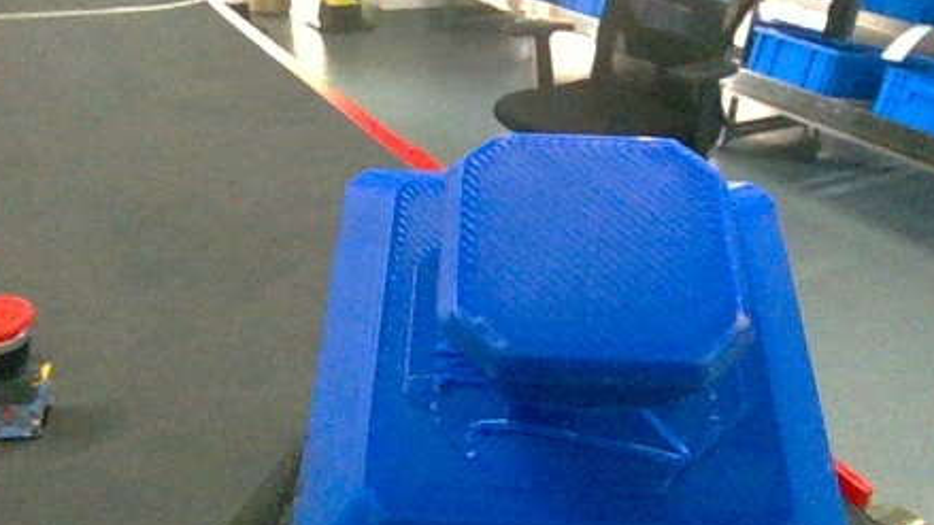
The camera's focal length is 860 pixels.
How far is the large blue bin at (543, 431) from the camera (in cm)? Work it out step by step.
Actual size ≈ 4.1 cm
Edge pixels: (310, 422), (827, 443)
Apparent size = √((827 - 310)² + (443 - 422)²) = 517 px
Distance = focal length · actual size / apparent size = 860 · 4.1 / 517 = 6.8 cm
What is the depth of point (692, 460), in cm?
6.5
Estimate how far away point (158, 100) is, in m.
1.028
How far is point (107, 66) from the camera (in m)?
1.125
